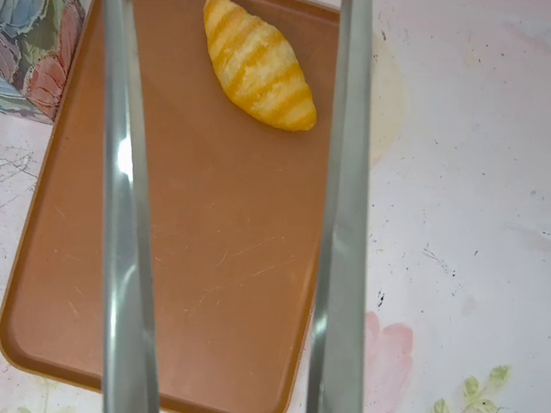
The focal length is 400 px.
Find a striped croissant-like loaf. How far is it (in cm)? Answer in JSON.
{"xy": [259, 75], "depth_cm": 34.0}
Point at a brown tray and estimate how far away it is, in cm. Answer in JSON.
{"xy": [236, 176], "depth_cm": 37.7}
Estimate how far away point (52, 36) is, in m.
0.32
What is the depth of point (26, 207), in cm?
37.0
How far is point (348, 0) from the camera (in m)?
0.08
